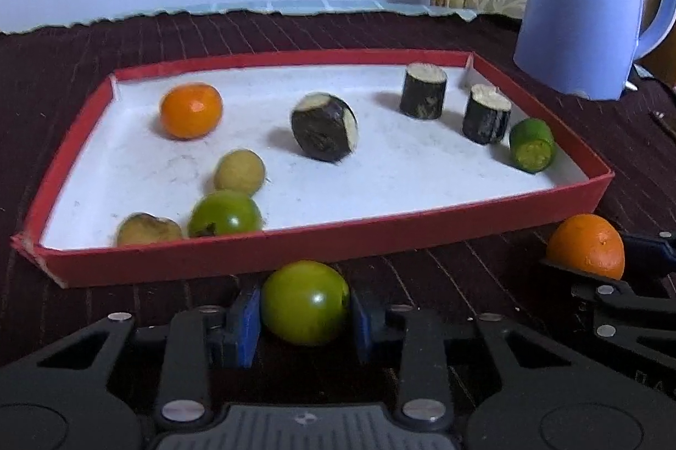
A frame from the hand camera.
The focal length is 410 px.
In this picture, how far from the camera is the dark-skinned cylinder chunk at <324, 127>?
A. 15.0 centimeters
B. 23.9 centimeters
B

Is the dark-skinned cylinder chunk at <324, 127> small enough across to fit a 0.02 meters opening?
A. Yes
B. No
B

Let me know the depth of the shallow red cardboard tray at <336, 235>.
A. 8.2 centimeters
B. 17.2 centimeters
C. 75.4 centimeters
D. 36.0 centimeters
B

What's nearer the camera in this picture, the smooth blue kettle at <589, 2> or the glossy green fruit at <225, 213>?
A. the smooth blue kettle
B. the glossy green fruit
B

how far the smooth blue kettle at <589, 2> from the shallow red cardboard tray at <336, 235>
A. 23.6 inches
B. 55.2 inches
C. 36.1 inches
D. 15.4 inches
D

